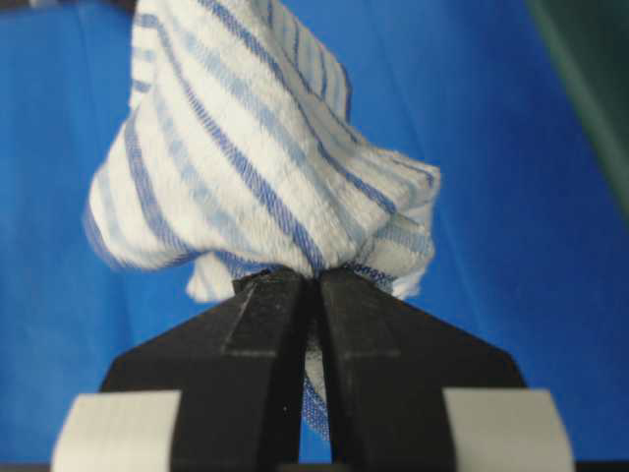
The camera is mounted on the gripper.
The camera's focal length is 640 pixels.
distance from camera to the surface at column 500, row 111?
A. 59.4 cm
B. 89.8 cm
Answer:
A
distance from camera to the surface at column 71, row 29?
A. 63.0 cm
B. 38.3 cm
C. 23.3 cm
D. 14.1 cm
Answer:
A
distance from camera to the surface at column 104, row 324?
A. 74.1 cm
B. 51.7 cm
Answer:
B
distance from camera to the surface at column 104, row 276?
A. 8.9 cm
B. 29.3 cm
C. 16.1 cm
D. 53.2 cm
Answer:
D
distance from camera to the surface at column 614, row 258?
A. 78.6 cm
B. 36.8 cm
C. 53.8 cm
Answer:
C
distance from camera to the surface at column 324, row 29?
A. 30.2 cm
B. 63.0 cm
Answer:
B
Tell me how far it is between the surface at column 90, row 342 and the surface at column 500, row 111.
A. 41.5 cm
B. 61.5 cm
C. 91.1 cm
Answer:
A
